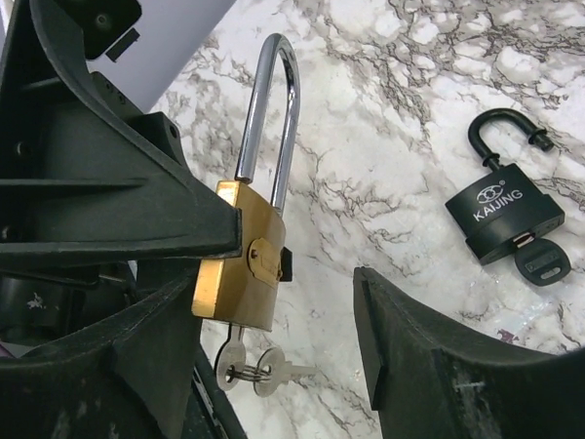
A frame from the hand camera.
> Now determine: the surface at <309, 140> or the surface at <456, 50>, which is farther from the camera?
the surface at <309, 140>
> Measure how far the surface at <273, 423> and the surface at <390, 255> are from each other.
roughly 16.8 centimeters
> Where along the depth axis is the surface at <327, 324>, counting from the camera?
roughly 31.0 centimeters
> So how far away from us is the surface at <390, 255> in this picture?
roughly 30.0 centimeters
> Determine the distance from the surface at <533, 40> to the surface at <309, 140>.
roughly 20.0 centimeters
